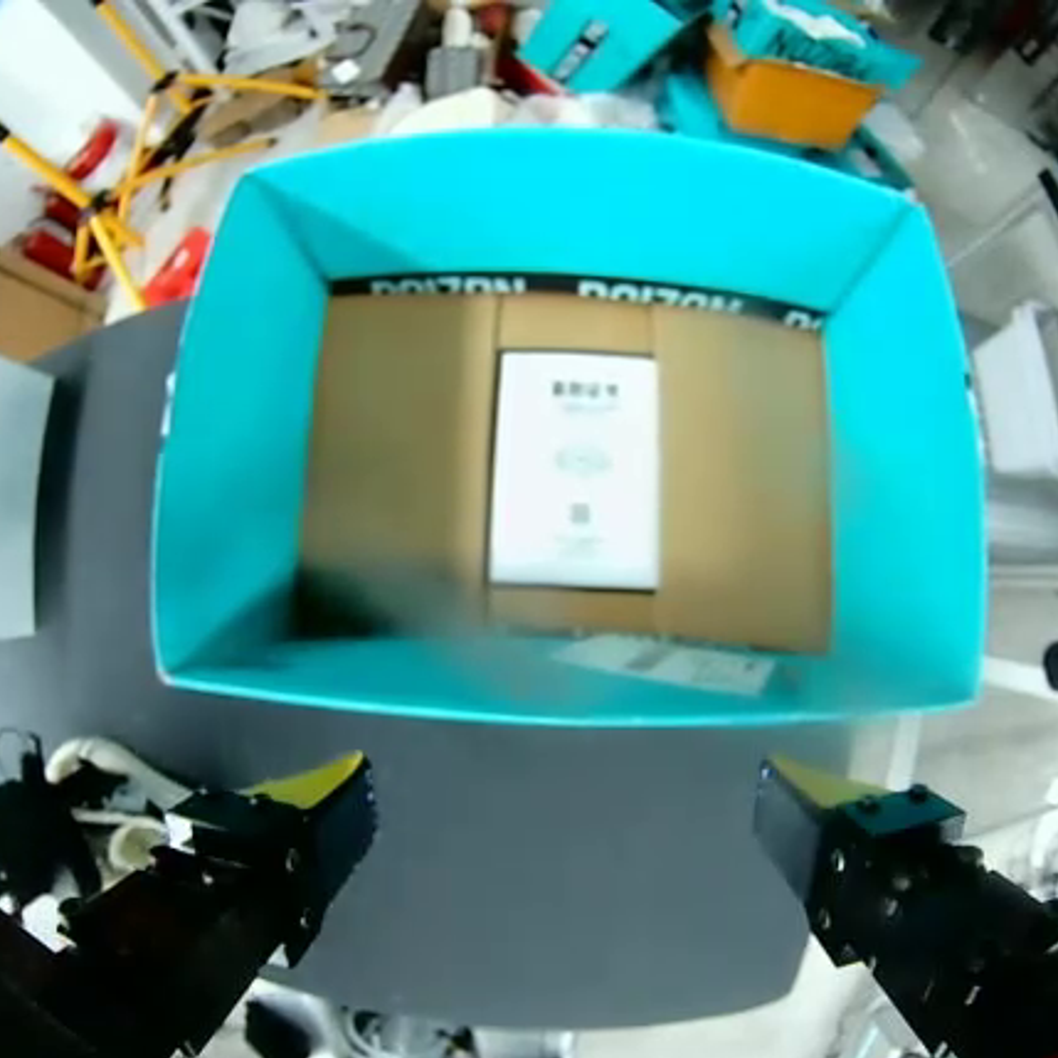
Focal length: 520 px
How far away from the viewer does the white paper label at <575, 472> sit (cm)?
Depth: 34.7 cm.
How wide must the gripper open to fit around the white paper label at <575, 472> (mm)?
My estimate is 112 mm.
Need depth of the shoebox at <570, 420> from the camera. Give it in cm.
About 34.7 cm.
